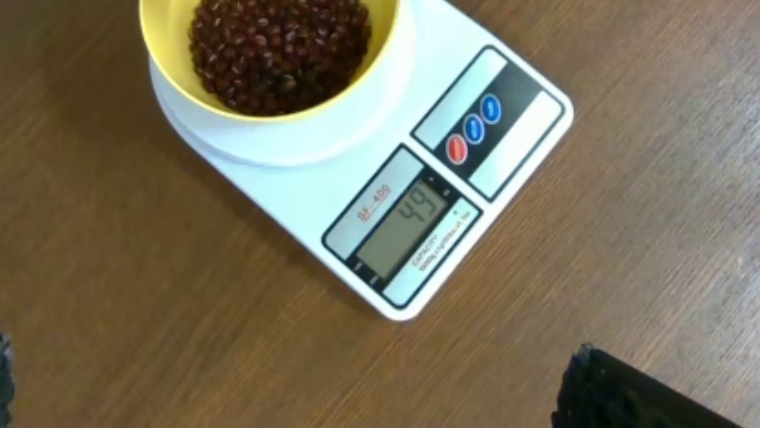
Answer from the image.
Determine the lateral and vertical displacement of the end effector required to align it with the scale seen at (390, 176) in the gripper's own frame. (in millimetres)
50 to the right, 69 down
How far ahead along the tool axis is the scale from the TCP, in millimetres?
206
